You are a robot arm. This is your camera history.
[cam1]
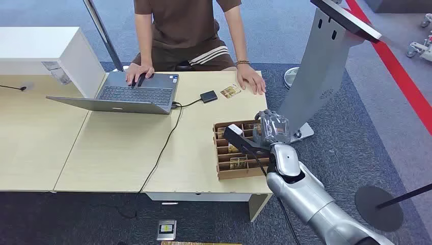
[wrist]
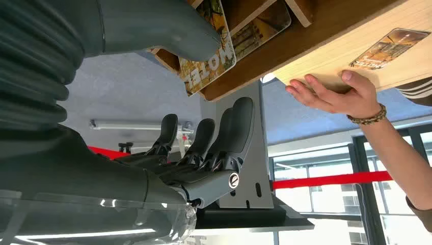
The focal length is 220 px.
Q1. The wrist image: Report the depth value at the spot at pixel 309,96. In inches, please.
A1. About 14in.

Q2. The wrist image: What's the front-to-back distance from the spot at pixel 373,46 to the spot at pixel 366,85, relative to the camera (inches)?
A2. About 2in.

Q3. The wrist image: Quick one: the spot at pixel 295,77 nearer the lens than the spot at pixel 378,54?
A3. Nope.

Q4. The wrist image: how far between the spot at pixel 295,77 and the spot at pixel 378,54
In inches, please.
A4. About 4in.

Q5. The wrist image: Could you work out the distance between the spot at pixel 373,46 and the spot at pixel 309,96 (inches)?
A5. About 4in.

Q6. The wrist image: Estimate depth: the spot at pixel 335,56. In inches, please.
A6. About 12in.

